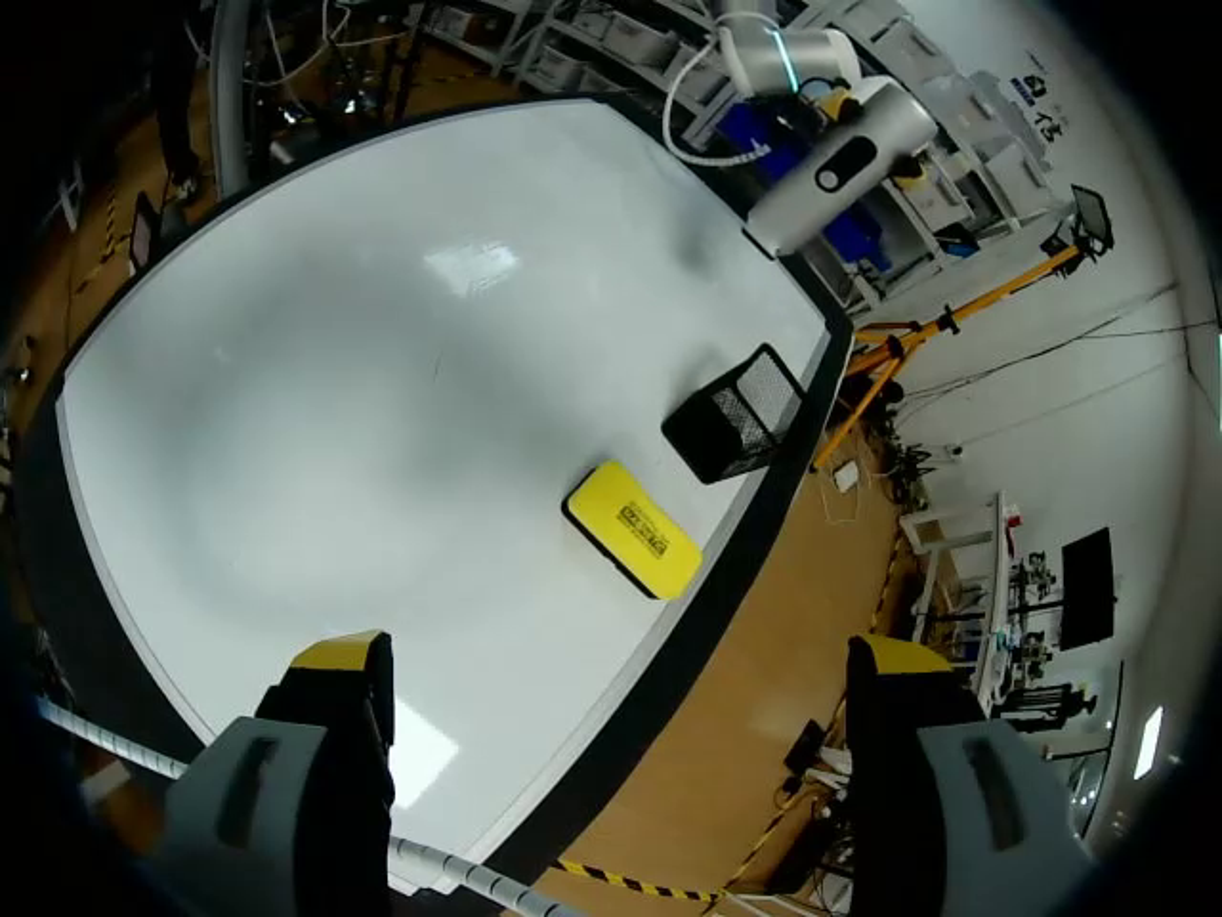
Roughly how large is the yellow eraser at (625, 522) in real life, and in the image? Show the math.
True size ≈ 11.2 cm
Edges: (582, 480), (688, 583)
Size in pixels = √((688 - 582)² + (583 - 480)²) = 148 px
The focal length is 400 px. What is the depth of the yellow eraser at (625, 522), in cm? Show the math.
Distance = focal length · true size / size in pixels = 400 · 11.2 / 148 = 30.3 cm
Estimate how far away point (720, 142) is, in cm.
133.0
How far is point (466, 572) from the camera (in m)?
0.249
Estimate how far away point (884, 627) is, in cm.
176.9
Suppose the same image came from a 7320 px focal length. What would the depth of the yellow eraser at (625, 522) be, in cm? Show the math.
Distance = focal length · true size / size in pixels = 7320 · 11.2 / 148 = 553.9 cm
